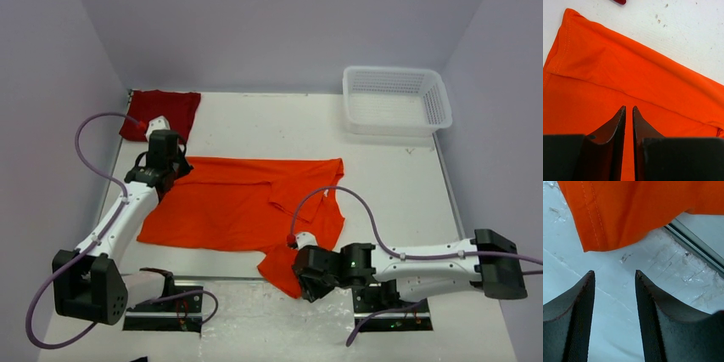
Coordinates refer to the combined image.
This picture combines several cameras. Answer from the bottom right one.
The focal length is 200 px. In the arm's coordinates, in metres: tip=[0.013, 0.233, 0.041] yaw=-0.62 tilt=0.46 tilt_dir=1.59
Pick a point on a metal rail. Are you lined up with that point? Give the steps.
Metal rail: at (716, 265)
Spot straight below the gripper: (624, 253)
Offset right in the picture ≈ 0.074 m
Offset up in the picture ≈ -0.002 m
Picture right, in the arm's axes = (cos(yaw), sin(yaw)) = (cos(-0.62), sin(-0.62)) = (0.814, -0.581)
Picture up, in the arm's axes = (-sin(yaw), cos(yaw)) = (0.581, 0.814)
Move = offset right × picture right + offset up × picture up = 0.074 × (0.814, -0.581) + (-0.002) × (0.581, 0.814) = (0.059, -0.045) m
Target = tip + move = (0.013, 0.233) + (0.059, -0.045) = (0.072, 0.188) m
Length of the move = √(0.059² + (-0.045)²) = 0.074 m
Lined up (within 0.02 m)? 0.074 ≥ 0.02, so no
